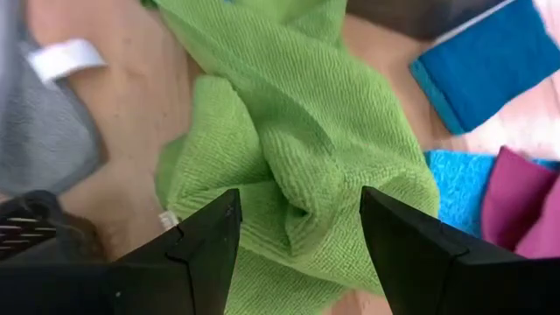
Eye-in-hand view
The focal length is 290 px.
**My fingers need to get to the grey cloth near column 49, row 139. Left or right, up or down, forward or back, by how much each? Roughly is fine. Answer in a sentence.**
The end effector reaches the grey cloth near column 49, row 139 with its fingertips after moving 0.14m to the left, 0.01m up and 0.06m forward.

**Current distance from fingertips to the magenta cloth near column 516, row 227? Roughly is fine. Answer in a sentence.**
Distance from the claw tips to the magenta cloth near column 516, row 227 is estimated at 0.15m.

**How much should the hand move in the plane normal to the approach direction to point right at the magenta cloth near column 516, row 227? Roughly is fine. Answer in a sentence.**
The sideways and vertical offset from the gripper's axis to the magenta cloth near column 516, row 227 is 0.14m to the right and 0.05m down.

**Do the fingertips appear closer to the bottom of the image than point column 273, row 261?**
No.

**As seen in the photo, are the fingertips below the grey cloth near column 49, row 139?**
Yes.

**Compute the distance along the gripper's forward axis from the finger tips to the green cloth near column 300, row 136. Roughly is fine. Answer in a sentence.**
The forward offset of the green cloth near column 300, row 136 from the gripper's fingertips along the tool axis is 0.03m.

